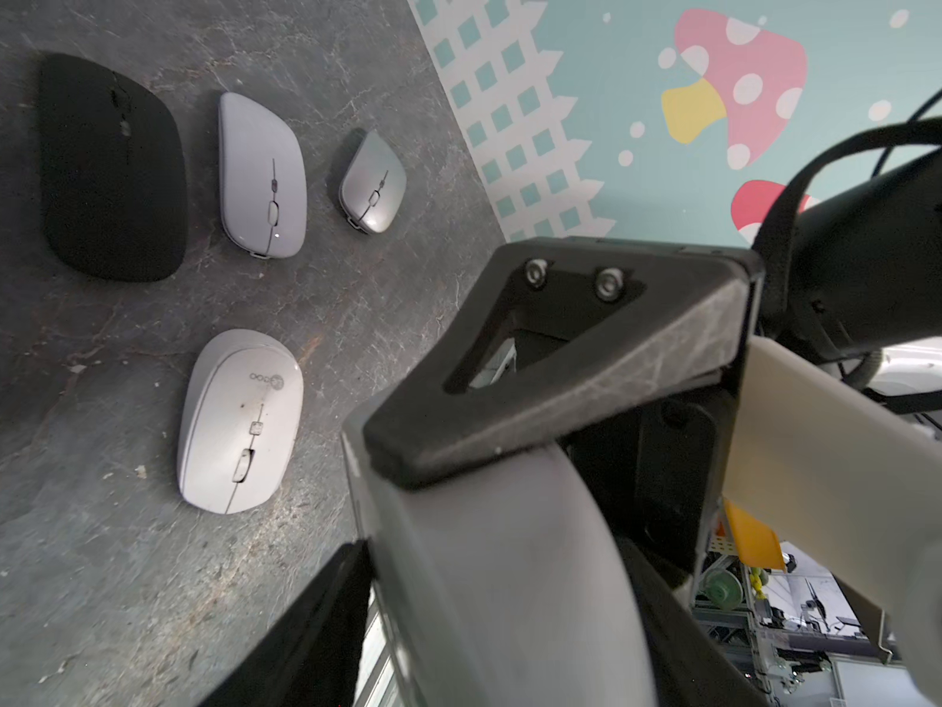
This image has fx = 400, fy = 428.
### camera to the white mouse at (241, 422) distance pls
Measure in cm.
approx. 21.6 centimetres

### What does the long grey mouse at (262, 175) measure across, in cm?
approx. 5.8 centimetres

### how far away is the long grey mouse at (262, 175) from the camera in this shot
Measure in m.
approx. 0.266 metres

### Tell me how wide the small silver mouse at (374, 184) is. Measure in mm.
approx. 56 millimetres

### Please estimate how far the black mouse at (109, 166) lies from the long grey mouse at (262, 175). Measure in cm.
approx. 8.3 centimetres

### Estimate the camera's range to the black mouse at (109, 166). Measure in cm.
approx. 19.6 centimetres

